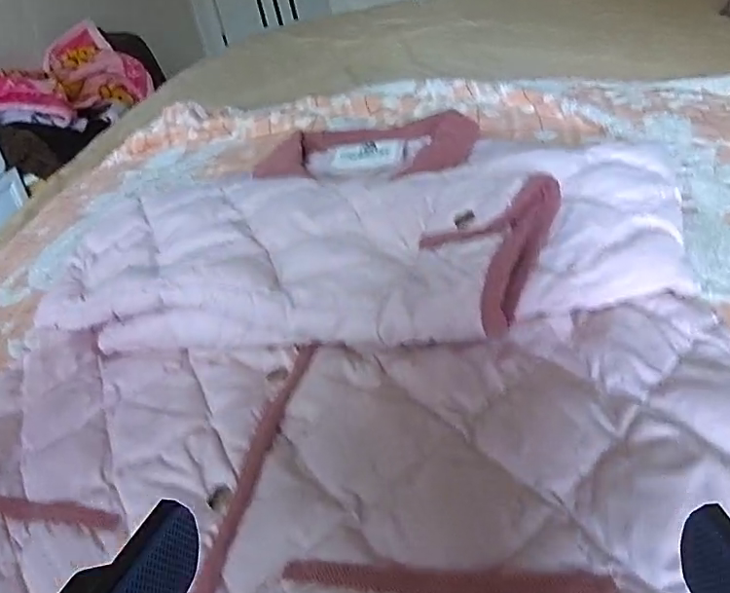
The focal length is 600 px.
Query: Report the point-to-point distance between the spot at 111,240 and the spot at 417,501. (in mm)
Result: Roughly 398mm in a straight line.
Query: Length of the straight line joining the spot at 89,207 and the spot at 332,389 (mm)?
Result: I get 601mm.
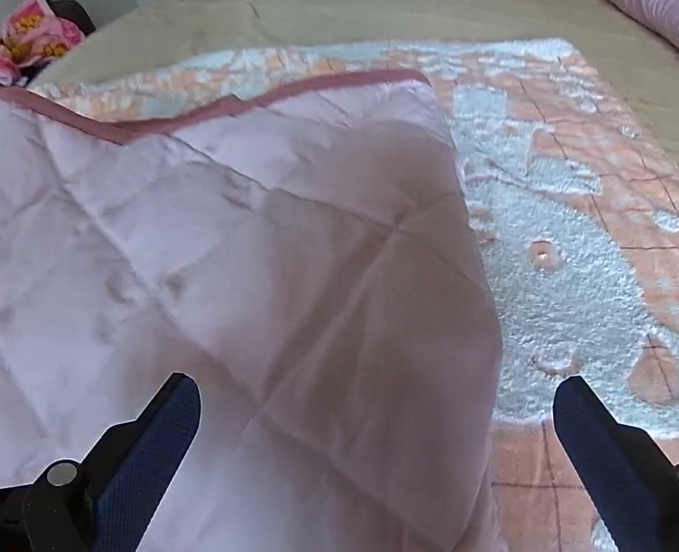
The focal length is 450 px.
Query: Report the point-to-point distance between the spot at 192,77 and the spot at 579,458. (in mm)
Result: Roughly 616mm in a straight line.
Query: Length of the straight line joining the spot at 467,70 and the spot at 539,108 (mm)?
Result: I get 114mm.
